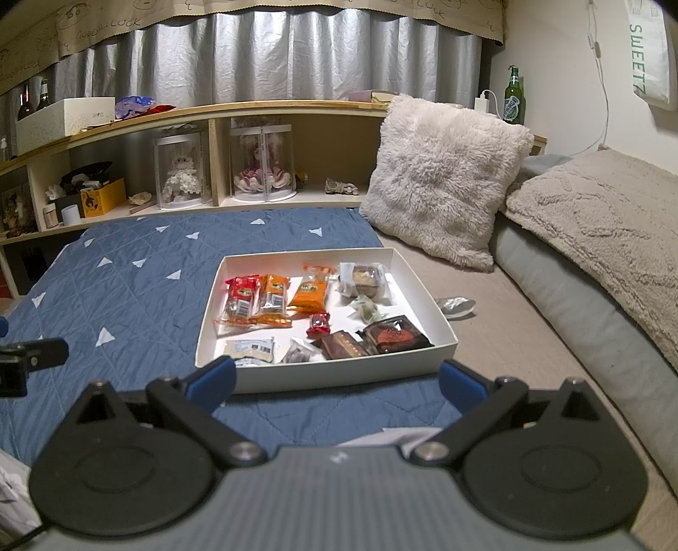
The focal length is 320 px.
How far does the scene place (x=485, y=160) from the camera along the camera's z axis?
58.8 cm

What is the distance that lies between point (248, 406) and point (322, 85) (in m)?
1.05

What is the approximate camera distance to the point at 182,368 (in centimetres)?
38.0

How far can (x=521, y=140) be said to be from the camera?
0.56 meters

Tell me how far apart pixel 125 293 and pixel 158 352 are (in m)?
0.19

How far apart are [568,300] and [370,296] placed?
0.37 m

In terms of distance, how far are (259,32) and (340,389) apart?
114.4 centimetres

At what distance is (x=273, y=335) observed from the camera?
1.473ft

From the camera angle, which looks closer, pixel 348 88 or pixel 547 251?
pixel 547 251

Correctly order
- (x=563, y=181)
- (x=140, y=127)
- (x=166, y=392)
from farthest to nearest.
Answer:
1. (x=140, y=127)
2. (x=563, y=181)
3. (x=166, y=392)

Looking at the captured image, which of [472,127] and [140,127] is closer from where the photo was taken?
[472,127]

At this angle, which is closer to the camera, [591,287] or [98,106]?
[591,287]

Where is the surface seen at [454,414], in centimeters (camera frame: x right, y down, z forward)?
(13.4, 14.5, 32.3)

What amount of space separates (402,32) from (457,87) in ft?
1.03

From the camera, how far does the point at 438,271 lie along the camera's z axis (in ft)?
2.16

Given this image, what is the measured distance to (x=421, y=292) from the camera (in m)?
0.49

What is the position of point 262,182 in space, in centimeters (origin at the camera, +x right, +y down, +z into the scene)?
(-21.7, -30.1, 84.6)

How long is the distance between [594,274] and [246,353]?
56.6 cm

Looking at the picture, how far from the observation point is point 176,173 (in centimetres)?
79.5

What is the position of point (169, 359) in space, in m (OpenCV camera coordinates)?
(-0.238, 0.101, 0.391)

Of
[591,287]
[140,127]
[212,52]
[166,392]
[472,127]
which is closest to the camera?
[166,392]

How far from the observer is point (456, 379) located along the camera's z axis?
0.11 meters

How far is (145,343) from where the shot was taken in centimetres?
40.9
